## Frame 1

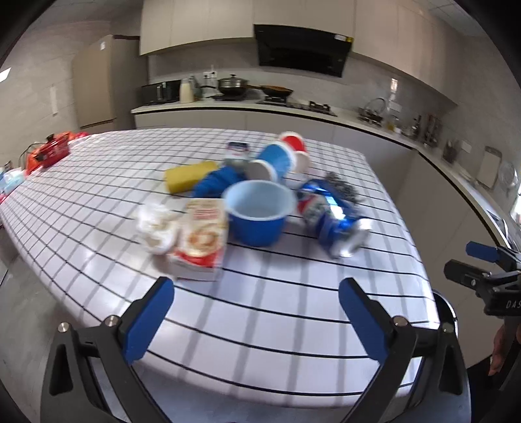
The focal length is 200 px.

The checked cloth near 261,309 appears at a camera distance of 18.1 centimeters.
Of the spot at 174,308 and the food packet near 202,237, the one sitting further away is the food packet near 202,237.
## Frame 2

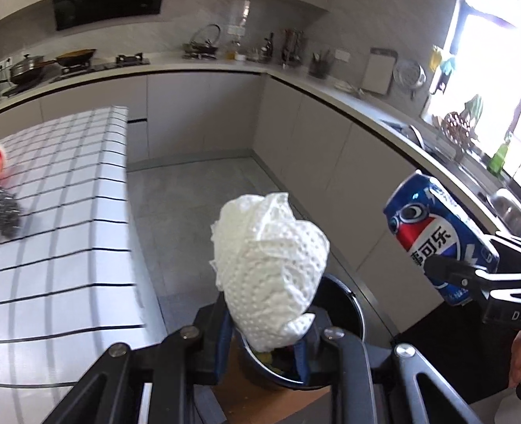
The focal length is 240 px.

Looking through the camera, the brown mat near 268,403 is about 42.8 centimeters away.
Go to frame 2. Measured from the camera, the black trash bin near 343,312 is 41.8 centimeters away.
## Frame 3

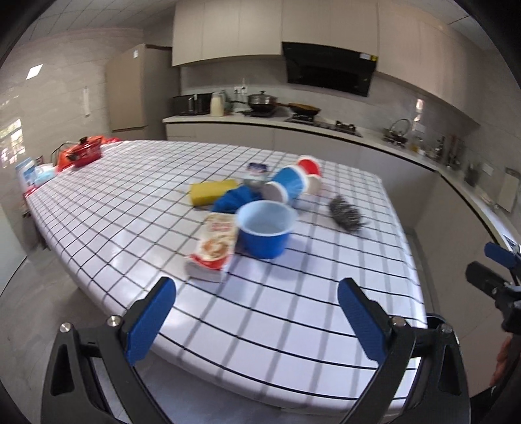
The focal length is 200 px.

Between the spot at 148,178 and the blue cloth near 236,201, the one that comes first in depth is the blue cloth near 236,201.
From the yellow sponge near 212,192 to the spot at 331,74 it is 187.9 centimeters.
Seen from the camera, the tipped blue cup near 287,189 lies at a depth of 35.8 centimeters.
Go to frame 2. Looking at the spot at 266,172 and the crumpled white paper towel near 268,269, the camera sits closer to the crumpled white paper towel near 268,269.
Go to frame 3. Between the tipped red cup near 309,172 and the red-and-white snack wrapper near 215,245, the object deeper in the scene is the tipped red cup.
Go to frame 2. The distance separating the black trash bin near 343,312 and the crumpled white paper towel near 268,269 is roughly 41.2 centimeters.
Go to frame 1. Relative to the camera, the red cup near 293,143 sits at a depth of 38.3 centimeters.
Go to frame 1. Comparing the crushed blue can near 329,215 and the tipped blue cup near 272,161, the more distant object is the tipped blue cup.
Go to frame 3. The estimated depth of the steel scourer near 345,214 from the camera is 32.6 centimeters.
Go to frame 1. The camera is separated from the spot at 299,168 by 37.9 centimeters.
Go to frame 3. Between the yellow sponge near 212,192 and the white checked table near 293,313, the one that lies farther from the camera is the yellow sponge.
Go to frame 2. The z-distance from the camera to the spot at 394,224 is 16.2 centimeters.
